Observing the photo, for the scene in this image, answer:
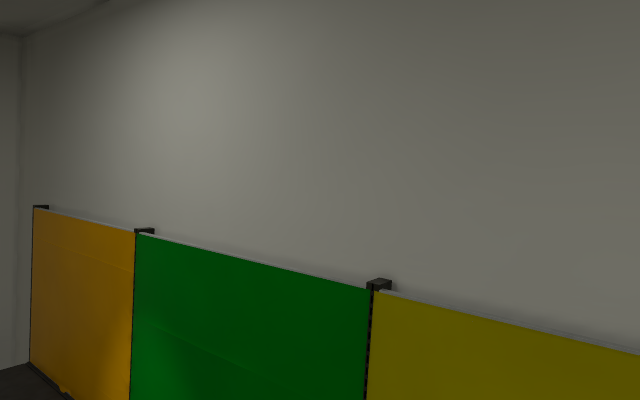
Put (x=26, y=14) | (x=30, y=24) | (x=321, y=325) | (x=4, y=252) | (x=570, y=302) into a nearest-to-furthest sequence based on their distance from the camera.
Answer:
(x=570, y=302)
(x=321, y=325)
(x=26, y=14)
(x=30, y=24)
(x=4, y=252)

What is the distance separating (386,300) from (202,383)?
66.2 cm

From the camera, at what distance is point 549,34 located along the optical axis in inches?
26.74

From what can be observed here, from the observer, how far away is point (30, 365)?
73.77 inches

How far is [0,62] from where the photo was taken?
2.049m

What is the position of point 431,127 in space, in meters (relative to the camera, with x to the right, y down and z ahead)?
(0.223, -0.145, 0.802)

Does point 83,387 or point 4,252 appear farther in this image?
point 4,252

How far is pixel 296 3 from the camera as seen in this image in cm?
100.7

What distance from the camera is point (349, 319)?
84.4 centimetres

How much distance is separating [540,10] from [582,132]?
22.4 centimetres

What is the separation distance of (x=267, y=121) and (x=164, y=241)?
1.681ft

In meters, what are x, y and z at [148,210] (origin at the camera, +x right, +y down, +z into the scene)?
(-0.604, 0.037, 1.410)

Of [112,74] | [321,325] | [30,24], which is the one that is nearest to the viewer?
[321,325]

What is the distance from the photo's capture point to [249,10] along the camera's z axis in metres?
1.106

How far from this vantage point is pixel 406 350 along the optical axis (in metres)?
0.768

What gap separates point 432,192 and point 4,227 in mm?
2314

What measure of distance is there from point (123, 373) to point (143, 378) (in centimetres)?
13.0

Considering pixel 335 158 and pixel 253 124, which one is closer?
pixel 335 158

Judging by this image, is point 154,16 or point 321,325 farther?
point 154,16

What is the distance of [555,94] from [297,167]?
571 millimetres

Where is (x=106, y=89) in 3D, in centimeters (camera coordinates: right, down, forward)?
(-84.5, -43.7, 158.4)

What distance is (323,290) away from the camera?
88.4 centimetres

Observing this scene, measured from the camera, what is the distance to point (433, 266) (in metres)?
0.801
